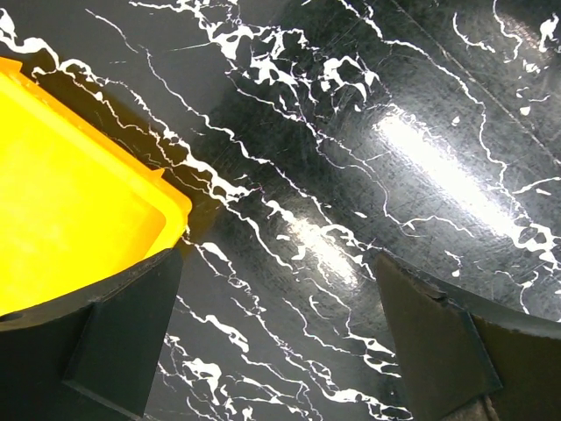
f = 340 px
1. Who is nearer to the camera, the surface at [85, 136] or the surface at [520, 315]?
the surface at [520, 315]
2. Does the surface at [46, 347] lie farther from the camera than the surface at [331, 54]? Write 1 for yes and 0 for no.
0
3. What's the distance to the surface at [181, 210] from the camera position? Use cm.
24.3 cm
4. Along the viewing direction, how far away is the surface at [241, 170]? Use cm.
29.1 cm
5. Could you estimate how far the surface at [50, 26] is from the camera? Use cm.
28.3 cm
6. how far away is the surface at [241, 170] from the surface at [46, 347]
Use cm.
23.4 cm
